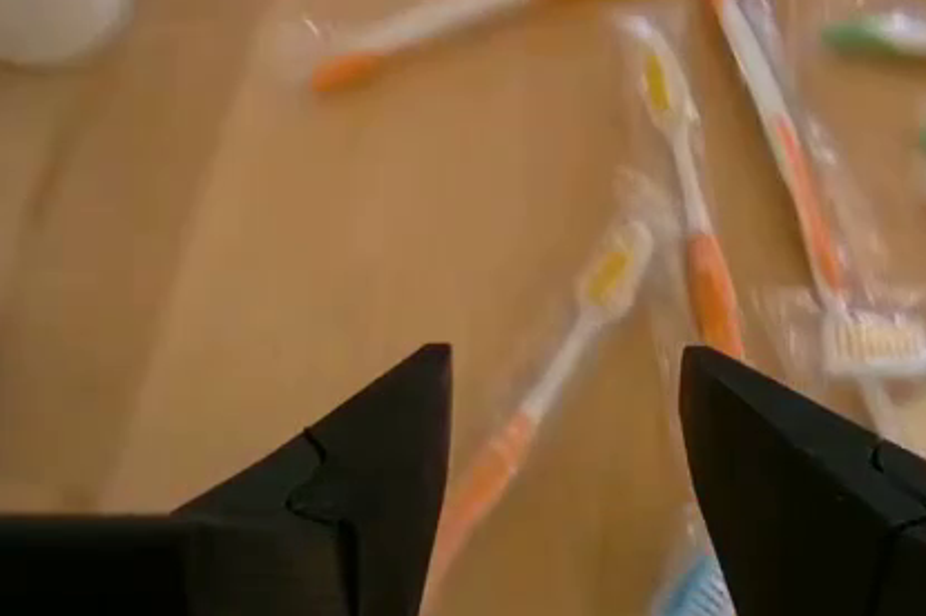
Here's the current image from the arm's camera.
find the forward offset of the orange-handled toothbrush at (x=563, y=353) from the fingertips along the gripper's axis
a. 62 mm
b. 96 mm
b
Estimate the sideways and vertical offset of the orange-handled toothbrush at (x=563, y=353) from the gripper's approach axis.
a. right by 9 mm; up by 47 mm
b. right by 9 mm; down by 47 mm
b
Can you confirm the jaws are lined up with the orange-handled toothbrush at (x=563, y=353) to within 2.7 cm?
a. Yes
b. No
b
